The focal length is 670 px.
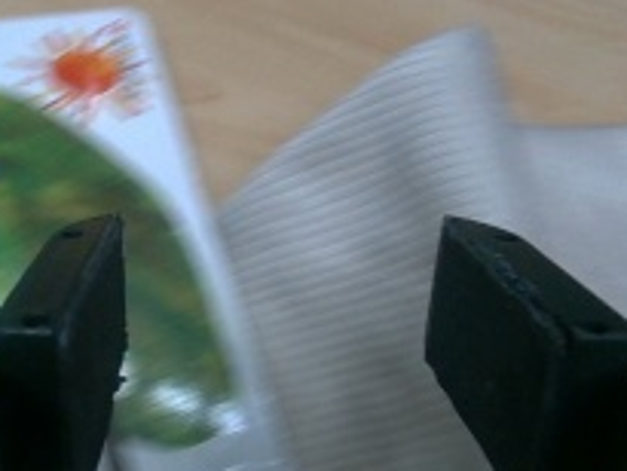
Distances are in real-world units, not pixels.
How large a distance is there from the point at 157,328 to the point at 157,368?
10mm

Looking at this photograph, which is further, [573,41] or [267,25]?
[573,41]

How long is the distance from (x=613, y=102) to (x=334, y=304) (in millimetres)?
161

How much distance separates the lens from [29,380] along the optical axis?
0.067 meters

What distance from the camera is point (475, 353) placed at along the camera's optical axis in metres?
0.090

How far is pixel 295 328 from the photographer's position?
16.5 centimetres

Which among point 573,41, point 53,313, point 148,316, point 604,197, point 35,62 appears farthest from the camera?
point 573,41

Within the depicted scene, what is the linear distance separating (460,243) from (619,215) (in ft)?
0.512

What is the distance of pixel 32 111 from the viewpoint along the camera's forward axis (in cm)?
19.0

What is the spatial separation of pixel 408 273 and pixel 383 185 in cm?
2.1

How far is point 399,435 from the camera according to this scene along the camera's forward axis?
0.150 meters

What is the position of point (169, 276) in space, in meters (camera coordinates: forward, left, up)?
(0.166, 0.037, -0.010)

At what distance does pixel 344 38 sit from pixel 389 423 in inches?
6.22

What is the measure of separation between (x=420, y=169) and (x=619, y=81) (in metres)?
0.159

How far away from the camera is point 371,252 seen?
0.157 metres

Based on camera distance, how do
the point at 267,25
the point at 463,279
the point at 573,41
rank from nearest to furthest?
the point at 463,279
the point at 267,25
the point at 573,41

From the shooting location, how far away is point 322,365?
16.1 centimetres

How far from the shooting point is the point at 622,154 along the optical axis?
245 millimetres

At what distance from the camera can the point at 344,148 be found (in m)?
0.162

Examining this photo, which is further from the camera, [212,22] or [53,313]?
[212,22]

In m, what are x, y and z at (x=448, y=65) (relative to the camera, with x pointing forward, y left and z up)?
(0.160, -0.030, 0.039)

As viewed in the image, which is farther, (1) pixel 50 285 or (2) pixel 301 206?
(2) pixel 301 206

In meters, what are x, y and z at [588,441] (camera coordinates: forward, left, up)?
(0.077, -0.029, -0.022)
